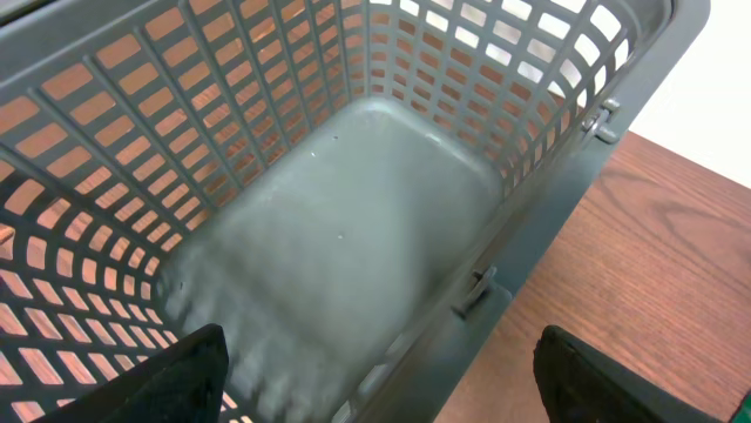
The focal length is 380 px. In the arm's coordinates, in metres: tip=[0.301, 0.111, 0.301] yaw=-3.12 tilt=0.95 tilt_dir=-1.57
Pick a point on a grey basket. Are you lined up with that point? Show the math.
Grey basket: pixel (413, 122)
Going straight down, the gripper lands at: (365, 398)
Error right in the picture ≈ 0.053 m
Error up in the picture ≈ 0.319 m
Picture right, in the arm's axes = (cos(yaw), sin(yaw)) = (cos(-3.12), sin(-3.12)) = (-1.000, -0.022)
Picture up, in the arm's axes = (-sin(yaw), cos(yaw)) = (0.022, -1.000)
Move = error right × picture right + error up × picture up = 0.053 × (-1.000, -0.022) + 0.319 × (0.022, -1.000) = (-0.046, -0.320) m
Goal = tip + move = (0.301, 0.111) + (-0.046, -0.320) = (0.255, -0.209) m
Length of the move = √((-0.046)² + (-0.320)²) = 0.323 m
Lined up (within 0.02 m)? 0.323 ≥ 0.02, so no
